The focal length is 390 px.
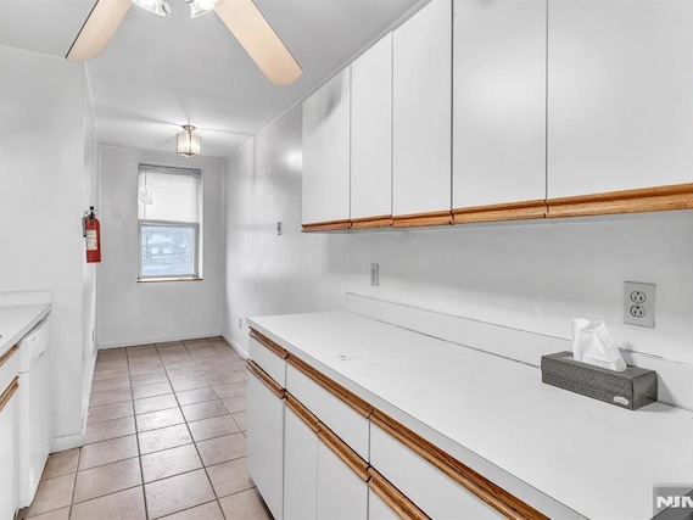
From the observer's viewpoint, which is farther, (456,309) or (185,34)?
(185,34)

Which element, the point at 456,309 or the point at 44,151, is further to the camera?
the point at 44,151

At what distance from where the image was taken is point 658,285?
1.09m

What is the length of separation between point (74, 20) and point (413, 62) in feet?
6.07

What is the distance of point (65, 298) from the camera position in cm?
253

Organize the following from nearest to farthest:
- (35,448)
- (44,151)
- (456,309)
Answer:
(456,309) → (35,448) → (44,151)

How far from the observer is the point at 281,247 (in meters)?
3.56

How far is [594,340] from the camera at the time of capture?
110 cm

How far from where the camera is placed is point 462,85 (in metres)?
1.31

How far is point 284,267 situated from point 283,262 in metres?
0.05

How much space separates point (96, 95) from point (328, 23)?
2.14 m

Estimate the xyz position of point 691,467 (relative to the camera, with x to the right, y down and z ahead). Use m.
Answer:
(0.65, 0.39, 0.75)

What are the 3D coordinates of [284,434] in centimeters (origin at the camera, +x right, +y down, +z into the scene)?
(-27, 74, 168)

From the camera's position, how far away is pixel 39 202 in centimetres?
246

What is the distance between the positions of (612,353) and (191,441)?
8.34 feet

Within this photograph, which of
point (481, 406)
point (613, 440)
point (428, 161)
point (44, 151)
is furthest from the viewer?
point (44, 151)

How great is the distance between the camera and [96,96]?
10.3 feet

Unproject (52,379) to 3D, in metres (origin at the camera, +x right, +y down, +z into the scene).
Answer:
(-1.87, 0.76, 2.49)

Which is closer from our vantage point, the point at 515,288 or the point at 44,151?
the point at 515,288

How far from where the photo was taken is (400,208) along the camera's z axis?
1.61 m

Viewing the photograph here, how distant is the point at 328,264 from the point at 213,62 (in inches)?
59.6

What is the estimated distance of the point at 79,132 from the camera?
8.32 ft

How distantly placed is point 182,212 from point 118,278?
1132 millimetres
